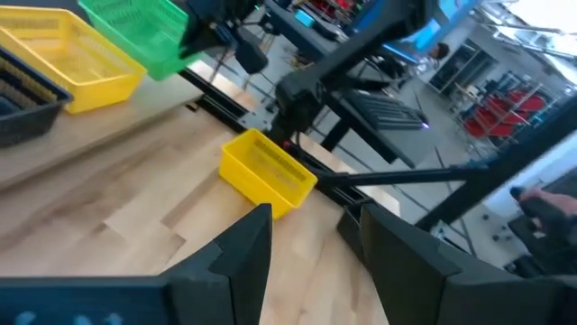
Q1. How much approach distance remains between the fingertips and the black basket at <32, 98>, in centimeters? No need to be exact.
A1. 23 cm.

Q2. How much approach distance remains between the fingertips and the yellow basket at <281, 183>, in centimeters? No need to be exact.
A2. 41 cm.

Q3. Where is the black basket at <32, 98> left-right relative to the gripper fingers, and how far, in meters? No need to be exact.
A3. Left by 0.30 m.

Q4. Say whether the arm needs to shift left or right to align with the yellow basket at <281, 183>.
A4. Left.

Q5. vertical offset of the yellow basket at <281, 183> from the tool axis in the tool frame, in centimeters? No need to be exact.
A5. Down by 17 cm.

